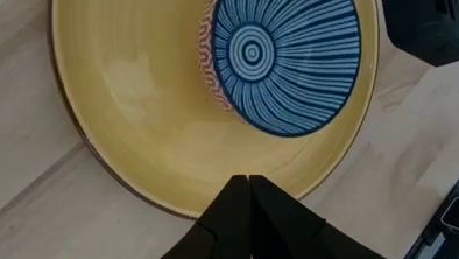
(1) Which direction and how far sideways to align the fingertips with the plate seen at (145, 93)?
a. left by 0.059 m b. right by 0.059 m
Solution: a
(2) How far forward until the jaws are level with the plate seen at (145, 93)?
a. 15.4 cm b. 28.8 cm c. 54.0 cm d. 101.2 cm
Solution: a
